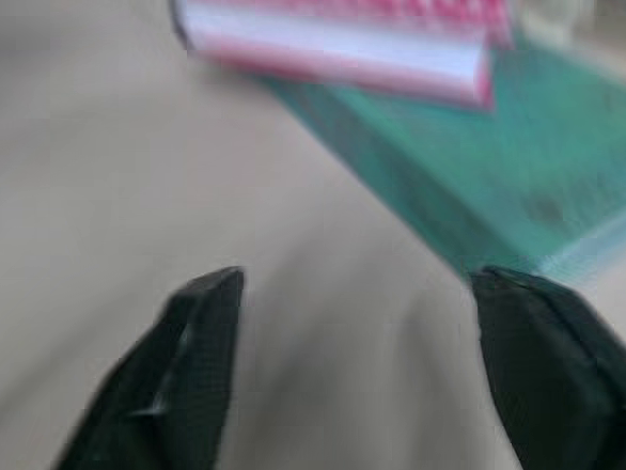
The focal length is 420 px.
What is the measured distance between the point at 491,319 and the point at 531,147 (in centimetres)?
12.8

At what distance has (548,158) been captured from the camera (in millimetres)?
181

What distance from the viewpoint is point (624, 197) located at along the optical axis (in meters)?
0.165

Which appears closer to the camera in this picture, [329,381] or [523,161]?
[329,381]

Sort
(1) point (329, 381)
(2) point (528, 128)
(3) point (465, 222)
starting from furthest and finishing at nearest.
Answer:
(2) point (528, 128) → (3) point (465, 222) → (1) point (329, 381)

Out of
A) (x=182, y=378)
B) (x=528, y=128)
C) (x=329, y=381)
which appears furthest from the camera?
(x=528, y=128)

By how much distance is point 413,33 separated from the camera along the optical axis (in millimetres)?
198

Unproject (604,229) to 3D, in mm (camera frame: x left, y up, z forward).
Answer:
(-106, 2, 151)

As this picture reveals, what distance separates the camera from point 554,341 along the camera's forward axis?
0.065 meters

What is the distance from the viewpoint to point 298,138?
0.225 meters

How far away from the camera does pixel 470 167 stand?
0.559 ft

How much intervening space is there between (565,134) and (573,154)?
0.058 ft

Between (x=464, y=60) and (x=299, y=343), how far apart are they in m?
0.151

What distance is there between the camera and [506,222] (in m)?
0.148

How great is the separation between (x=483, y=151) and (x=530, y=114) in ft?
0.166

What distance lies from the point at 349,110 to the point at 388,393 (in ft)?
0.417

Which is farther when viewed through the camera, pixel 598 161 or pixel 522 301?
pixel 598 161

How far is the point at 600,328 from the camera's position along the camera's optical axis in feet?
0.216

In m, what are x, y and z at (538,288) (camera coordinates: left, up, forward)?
(-0.041, -0.010, 0.076)

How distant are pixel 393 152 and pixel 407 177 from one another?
0.042ft

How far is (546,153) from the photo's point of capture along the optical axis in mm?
184

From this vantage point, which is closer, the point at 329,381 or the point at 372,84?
the point at 329,381

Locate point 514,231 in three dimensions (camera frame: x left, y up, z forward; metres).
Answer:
(-0.070, 0.001, 0.145)
